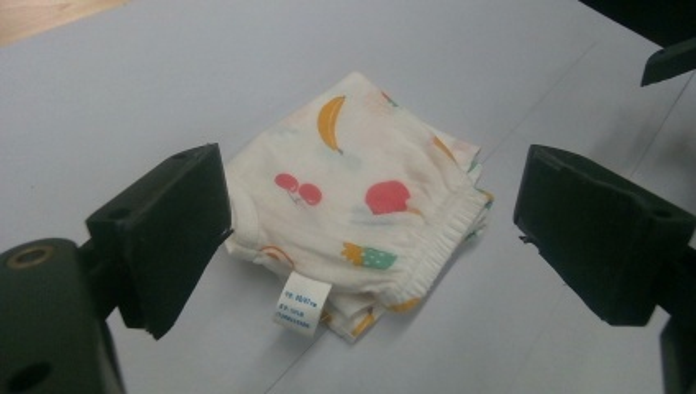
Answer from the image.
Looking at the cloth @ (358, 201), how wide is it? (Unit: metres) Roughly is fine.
0.13 metres
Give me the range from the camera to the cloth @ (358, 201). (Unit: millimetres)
222 millimetres
